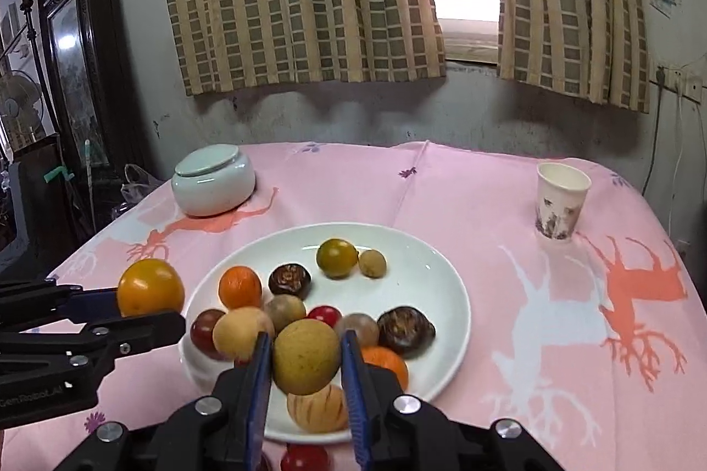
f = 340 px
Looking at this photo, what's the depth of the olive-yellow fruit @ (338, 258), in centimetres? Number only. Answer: 33.5
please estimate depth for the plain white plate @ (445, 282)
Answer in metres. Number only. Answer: 0.293
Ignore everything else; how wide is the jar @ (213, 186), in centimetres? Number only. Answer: 13.3
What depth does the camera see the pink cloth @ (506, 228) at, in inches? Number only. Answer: 14.4
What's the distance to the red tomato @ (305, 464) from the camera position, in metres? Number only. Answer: 0.188
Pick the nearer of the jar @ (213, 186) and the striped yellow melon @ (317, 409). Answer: striped yellow melon
